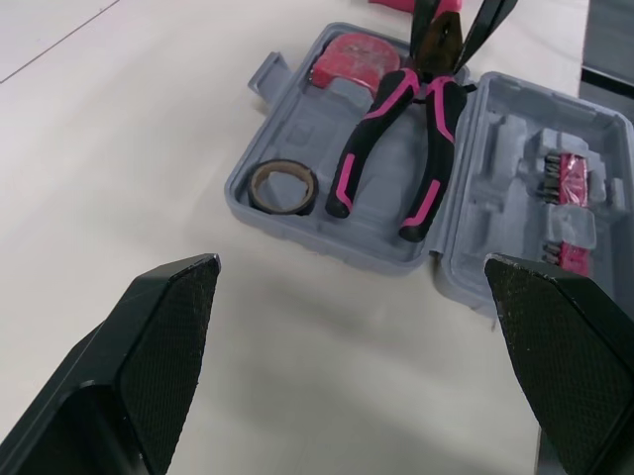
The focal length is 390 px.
Q: Who's farther from the camera here, the tape roll @ (283,185) or the red tape measure @ (352,63)? Return JSON.
A: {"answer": "red tape measure"}
Q: Tell me how far into the scene the spot at pixel (129,225) sits, measured from the camera. Give it in mm. A rough figure will do. Return JSON.
A: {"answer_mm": 225}
Q: How much farther from the viewer is the spot at pixel (385,355) than the spot at pixel (489,269) (mm)? A rough figure will do. Return JSON.
A: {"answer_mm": 96}
Q: 100 mm — is the spot at pixel (300,111) closer than that to the camera? Return JSON.
A: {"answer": false}
Q: What's nearer the camera in this picture, the spot at pixel (308,418) or the spot at pixel (310,237)? Return JSON.
A: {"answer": "spot at pixel (308,418)"}
Q: Depth estimate for the spot at pixel (104,142), please. Give it in mm. A rough figure will do. Return JSON.
A: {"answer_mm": 258}
